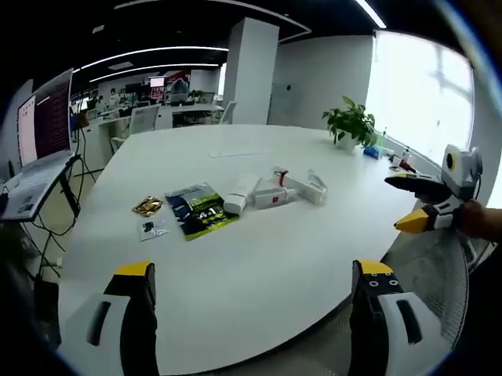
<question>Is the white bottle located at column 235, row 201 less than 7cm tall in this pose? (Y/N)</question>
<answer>Y</answer>
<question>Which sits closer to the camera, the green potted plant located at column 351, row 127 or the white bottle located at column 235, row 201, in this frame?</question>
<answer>white bottle</answer>
